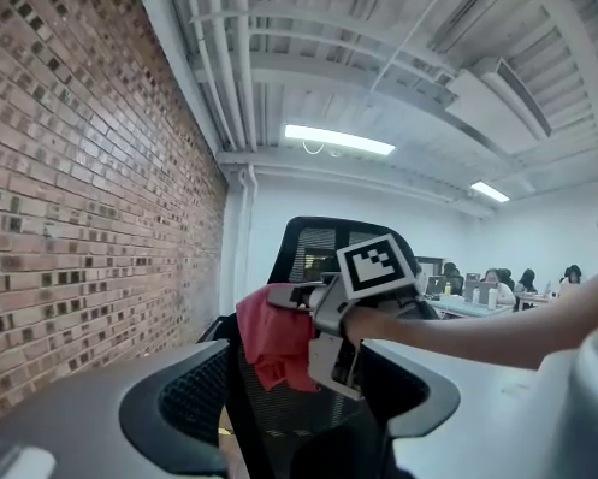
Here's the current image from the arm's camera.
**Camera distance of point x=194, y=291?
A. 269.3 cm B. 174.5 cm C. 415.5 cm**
B

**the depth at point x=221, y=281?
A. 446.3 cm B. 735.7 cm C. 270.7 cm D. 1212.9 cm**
C

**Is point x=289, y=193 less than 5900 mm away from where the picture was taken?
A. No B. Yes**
B

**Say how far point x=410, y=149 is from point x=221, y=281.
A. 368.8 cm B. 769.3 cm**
A

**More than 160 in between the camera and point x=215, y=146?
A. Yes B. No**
B

